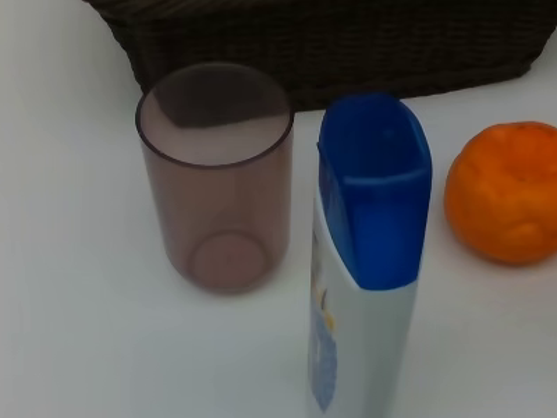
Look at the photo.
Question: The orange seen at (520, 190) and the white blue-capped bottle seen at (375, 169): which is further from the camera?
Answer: orange

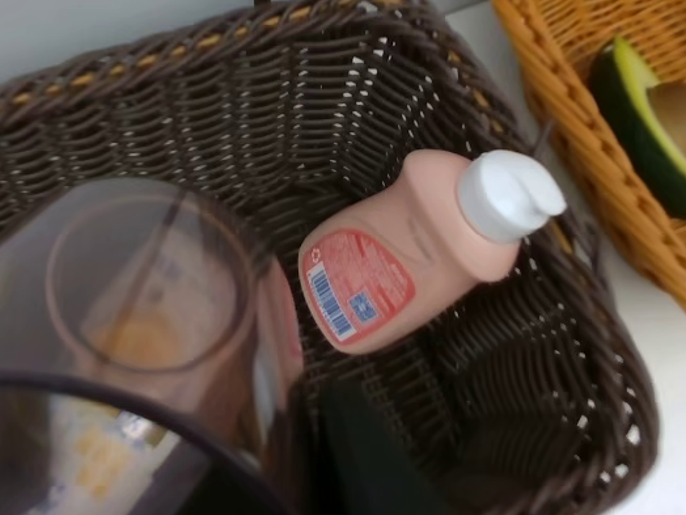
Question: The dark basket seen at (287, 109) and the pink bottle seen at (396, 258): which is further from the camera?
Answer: dark basket

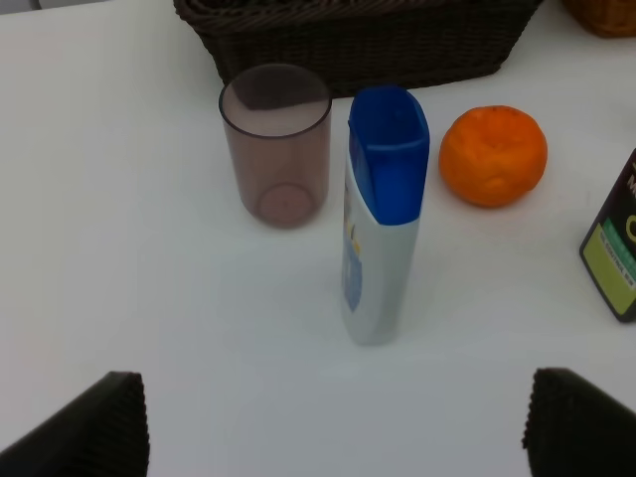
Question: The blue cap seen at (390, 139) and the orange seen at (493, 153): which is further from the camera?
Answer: orange

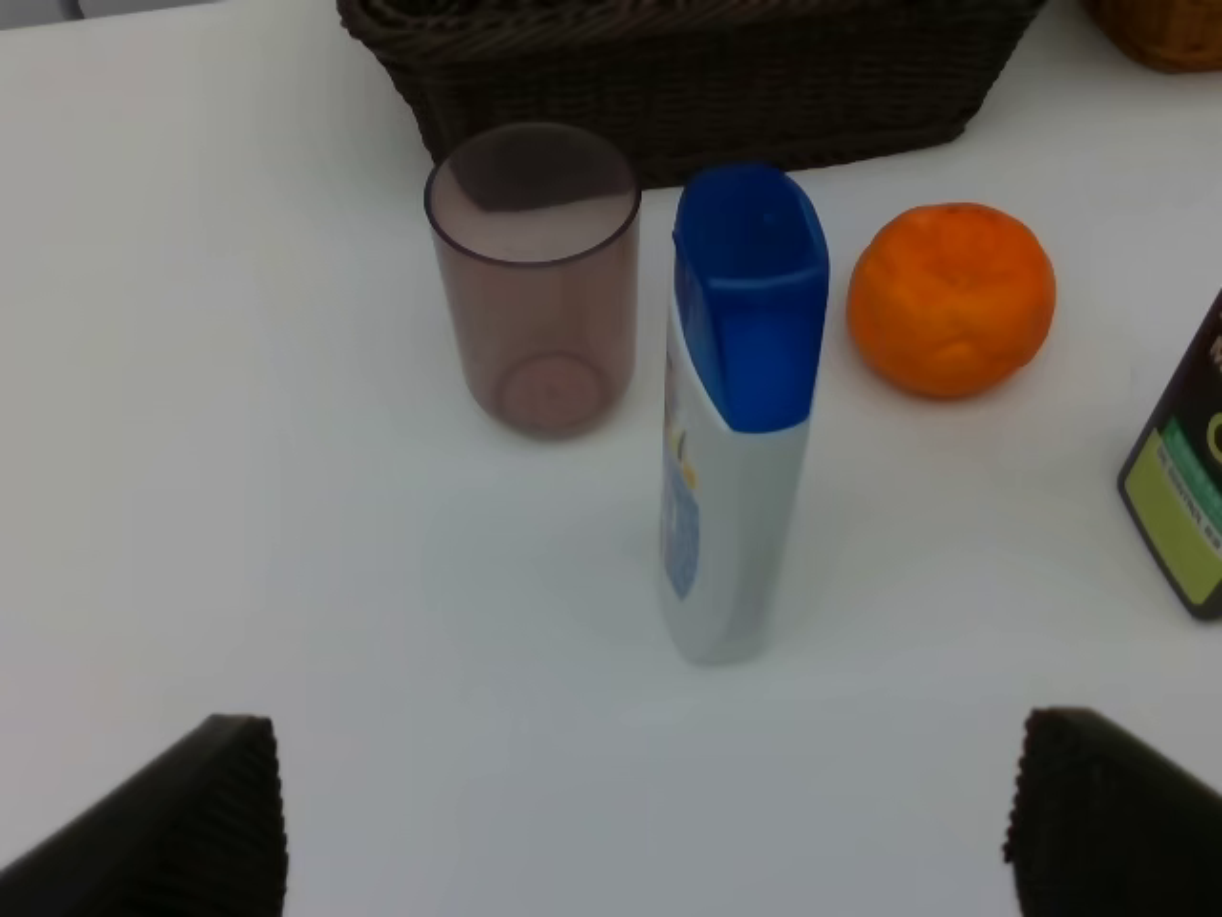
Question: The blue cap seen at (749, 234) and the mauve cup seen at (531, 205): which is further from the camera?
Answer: mauve cup

